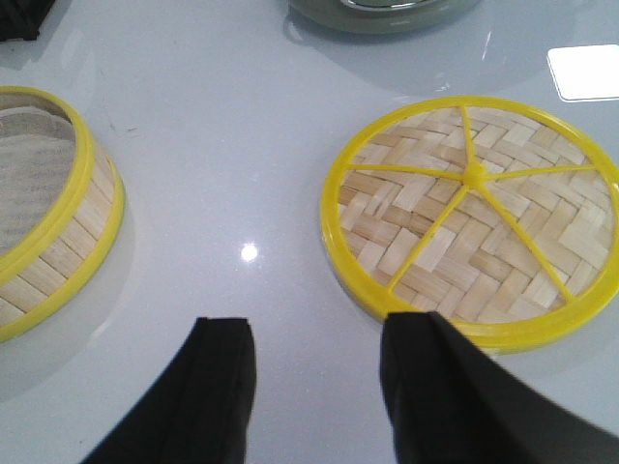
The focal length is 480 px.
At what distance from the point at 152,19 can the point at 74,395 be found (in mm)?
435

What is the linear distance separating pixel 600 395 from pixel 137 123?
43.7 cm

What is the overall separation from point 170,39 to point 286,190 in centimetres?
26.8

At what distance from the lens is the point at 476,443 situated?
0.232ft

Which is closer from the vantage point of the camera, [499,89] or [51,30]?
[499,89]

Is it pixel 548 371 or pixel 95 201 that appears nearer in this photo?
pixel 548 371

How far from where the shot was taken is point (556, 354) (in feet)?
0.995

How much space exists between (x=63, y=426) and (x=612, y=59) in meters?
0.541

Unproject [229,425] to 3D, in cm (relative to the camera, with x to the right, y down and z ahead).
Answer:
(-1.2, 3.1, 7.3)

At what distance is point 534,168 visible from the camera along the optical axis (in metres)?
0.344

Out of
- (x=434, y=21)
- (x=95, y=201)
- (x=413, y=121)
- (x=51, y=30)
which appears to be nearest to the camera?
(x=95, y=201)

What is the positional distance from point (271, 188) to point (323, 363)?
158 mm

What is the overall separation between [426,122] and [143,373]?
0.944 ft

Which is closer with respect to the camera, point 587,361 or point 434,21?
point 587,361

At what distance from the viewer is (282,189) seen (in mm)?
404

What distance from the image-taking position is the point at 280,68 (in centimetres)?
49.4

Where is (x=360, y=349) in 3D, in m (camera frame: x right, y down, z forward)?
(0.036, 0.086, 0.319)

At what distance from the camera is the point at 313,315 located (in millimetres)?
337

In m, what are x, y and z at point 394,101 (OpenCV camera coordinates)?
(0.082, -0.111, 0.447)

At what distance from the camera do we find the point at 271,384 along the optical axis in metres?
0.313

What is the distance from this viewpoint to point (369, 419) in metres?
0.294

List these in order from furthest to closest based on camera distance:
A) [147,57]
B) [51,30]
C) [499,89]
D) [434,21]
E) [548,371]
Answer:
[51,30] > [147,57] > [434,21] > [499,89] > [548,371]

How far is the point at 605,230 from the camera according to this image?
32.2 cm
